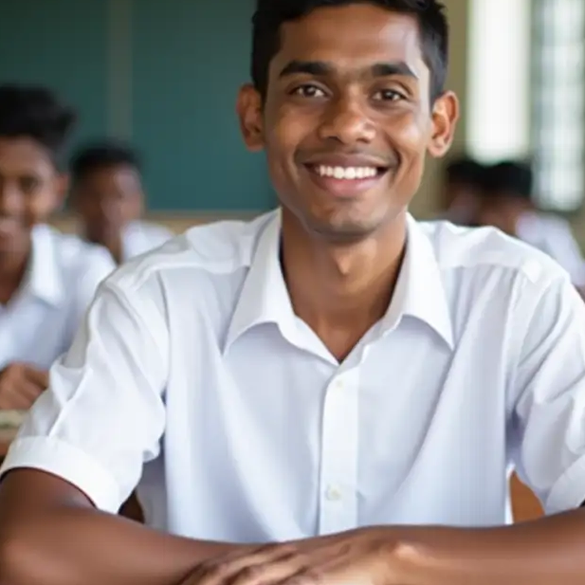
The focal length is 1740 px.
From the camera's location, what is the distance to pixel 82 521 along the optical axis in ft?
5.16

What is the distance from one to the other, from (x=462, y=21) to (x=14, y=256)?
5.83m

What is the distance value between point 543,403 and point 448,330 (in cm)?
13

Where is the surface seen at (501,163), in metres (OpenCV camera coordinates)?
(0.73, -0.45, 6.02)

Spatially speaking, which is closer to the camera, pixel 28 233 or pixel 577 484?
pixel 577 484

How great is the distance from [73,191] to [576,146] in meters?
2.74

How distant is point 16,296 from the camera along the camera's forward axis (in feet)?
11.0

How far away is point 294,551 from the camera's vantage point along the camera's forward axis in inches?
58.2

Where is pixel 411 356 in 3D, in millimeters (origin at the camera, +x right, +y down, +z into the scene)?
(126, 68, 1845)

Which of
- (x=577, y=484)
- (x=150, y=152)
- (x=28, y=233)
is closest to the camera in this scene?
(x=577, y=484)

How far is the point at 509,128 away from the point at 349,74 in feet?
23.7

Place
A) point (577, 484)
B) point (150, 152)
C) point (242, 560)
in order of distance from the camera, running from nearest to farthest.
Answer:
1. point (242, 560)
2. point (577, 484)
3. point (150, 152)

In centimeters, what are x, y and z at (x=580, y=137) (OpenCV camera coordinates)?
(134, -73, 807)

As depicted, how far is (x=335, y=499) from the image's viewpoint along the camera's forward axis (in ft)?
5.94

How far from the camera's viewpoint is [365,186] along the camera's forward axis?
178 centimetres

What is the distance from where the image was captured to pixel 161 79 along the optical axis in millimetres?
8789

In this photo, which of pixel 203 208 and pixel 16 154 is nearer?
pixel 16 154

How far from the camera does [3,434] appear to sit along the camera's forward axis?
8.70ft

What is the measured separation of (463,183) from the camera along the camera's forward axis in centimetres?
712

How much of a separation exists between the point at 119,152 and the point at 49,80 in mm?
2656

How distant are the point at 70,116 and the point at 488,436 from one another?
6.10ft

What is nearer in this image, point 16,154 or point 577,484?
point 577,484

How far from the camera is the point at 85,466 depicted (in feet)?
5.54
